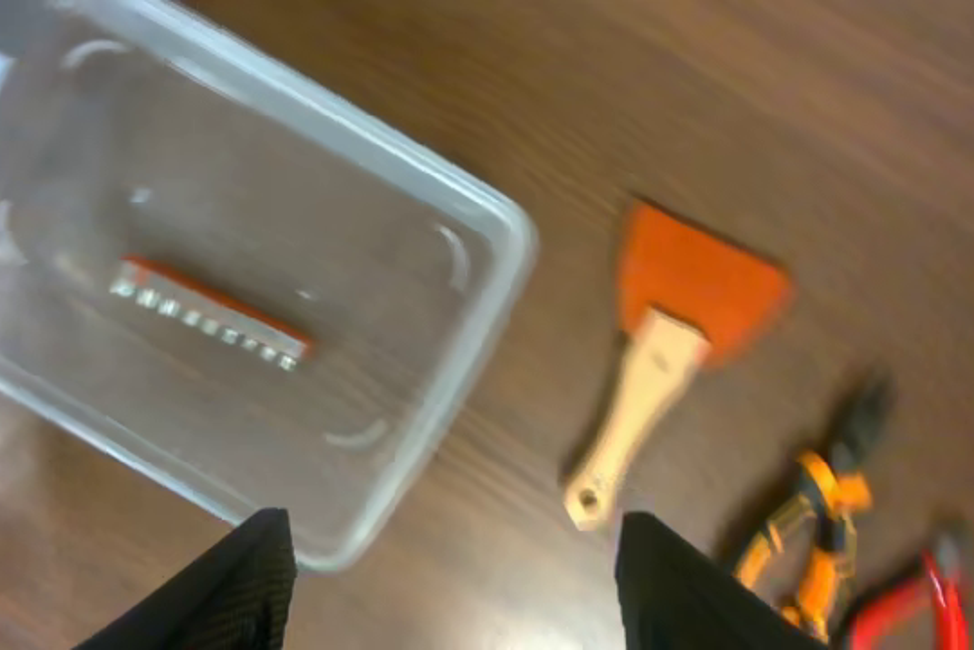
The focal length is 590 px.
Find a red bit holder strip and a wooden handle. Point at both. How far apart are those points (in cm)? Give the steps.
Red bit holder strip: at (147, 282), depth ≈ 35.2 cm
Wooden handle: at (666, 351), depth ≈ 32.8 cm
Difference across the image ≈ 30.7 cm
Depth difference = 35.2 − 32.8 = 2.4 cm
Total distance = √(difference across the image² + depth difference²) = √(30.7² + 2.4²) = 30.8 cm
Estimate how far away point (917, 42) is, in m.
0.325
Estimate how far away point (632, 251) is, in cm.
34.1
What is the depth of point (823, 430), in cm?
34.2
